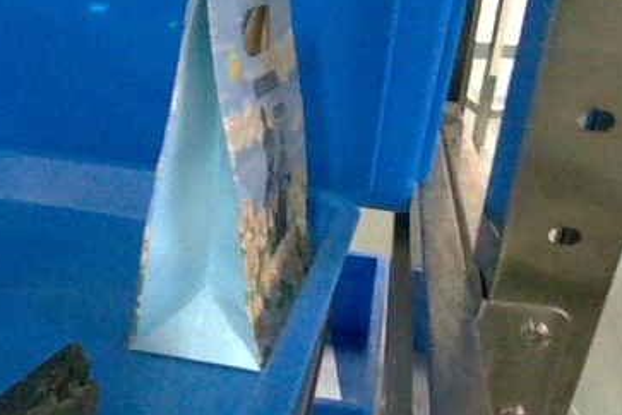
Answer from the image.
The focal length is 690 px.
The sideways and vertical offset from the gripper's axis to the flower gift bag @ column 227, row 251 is 0.05 metres to the left and 0.08 metres down.
